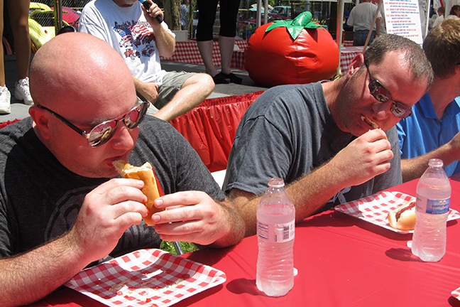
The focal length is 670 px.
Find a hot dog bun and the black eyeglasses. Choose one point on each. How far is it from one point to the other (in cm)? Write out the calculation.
Hot dog bun: at (147, 180), depth: about 122.1 cm
Black eyeglasses: at (108, 126), depth: about 126.2 cm
Difference in the image plane: about 12.7 cm
Depth difference = 126.2 - 122.1 = 4.1 cm
Distance = sqrt(difference in the image plane^2 + depth difference^2) = sqrt(12.7^2 + 4.1^2) = 13.3 cm
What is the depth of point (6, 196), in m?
1.28
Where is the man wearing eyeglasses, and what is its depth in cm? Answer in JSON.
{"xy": [329, 133], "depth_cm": 166.9}
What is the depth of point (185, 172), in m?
1.51
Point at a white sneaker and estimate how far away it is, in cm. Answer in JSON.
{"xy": [23, 92], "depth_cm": 297.8}
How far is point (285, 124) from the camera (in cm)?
161.1
